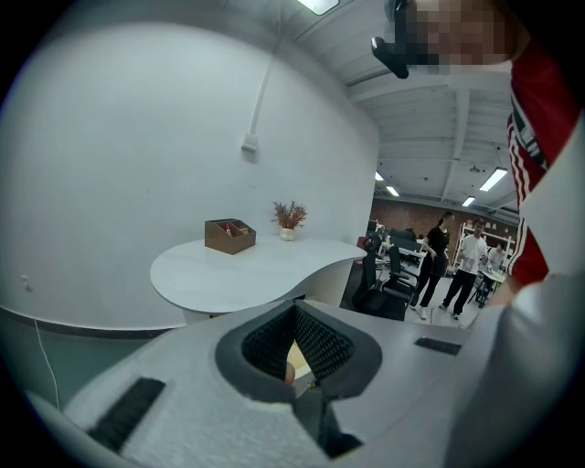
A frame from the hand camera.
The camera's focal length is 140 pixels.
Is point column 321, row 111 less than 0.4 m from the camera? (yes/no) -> No
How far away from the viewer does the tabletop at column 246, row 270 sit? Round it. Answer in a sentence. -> In camera coordinates, the tabletop at column 246, row 270 has a depth of 0.44 m.
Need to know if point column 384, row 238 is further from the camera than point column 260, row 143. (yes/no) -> Yes
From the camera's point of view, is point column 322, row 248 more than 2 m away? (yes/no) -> No
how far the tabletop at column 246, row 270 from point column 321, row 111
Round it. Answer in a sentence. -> The straight-line distance between the tabletop at column 246, row 270 and point column 321, row 111 is 1.43 m.
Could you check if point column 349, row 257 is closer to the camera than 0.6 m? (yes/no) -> No
